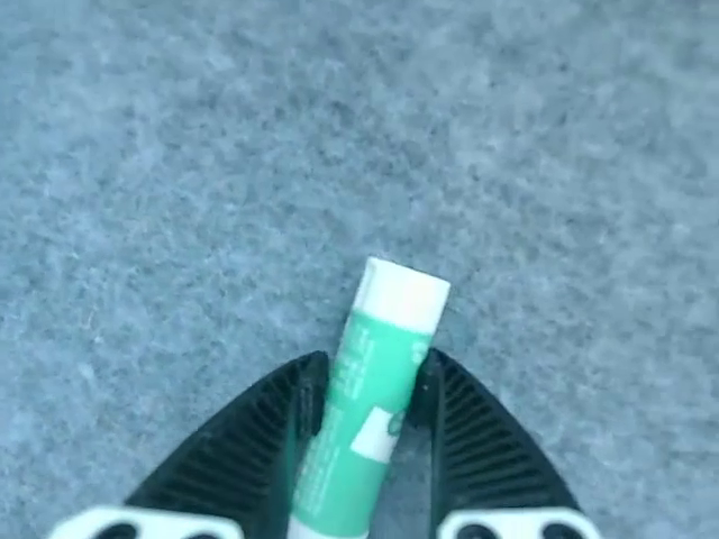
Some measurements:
Behind pixel <160, 505>, at a greater camera distance, sits pixel <620, 458>, by thirty-nine millimetres.
Judging by eye, the green glue stick at pixel <388, 326> is one hundred nine millimetres from the camera.
The range from the camera to pixel <25, 469> is one hundred forty-four millimetres.
